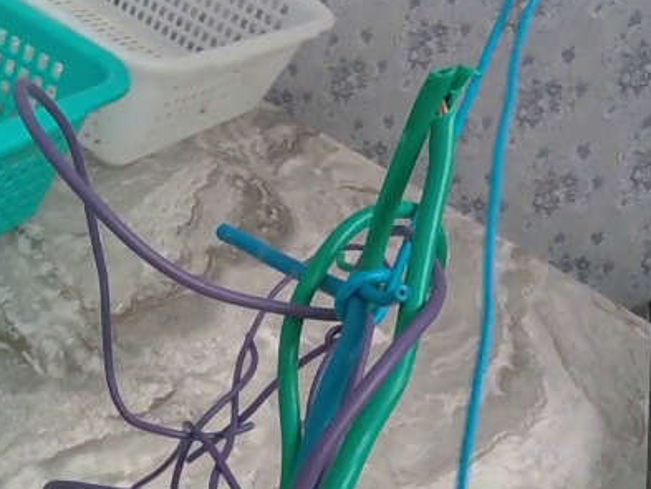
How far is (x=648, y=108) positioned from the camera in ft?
1.94

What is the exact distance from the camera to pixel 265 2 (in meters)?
0.59

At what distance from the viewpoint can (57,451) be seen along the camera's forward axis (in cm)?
28.1

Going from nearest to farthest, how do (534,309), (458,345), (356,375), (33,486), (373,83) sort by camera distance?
(356,375)
(33,486)
(458,345)
(534,309)
(373,83)

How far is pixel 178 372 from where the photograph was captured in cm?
34.4

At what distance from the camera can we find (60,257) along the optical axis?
0.38m

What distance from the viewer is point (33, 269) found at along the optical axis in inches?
14.18

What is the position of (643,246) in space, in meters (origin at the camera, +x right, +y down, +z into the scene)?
(0.297, 0.003, 0.638)

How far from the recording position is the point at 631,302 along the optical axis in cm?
66.2

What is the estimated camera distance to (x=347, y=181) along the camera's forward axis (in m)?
0.58

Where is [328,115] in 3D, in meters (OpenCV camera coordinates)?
(0.002, -0.136, 0.706)

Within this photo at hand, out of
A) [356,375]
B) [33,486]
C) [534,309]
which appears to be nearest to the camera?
[356,375]

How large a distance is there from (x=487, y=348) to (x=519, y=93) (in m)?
0.28

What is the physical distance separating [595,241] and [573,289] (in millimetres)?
91

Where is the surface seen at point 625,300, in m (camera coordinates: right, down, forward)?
(0.294, 0.057, 0.664)

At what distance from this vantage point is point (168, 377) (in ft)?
1.11

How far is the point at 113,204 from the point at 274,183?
0.14m

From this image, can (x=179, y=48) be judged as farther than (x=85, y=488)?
Yes

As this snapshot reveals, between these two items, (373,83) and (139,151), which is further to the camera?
(373,83)

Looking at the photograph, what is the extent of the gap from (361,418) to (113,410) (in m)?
0.27

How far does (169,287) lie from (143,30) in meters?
0.35

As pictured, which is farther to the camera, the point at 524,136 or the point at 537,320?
the point at 524,136

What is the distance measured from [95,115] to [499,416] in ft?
1.07
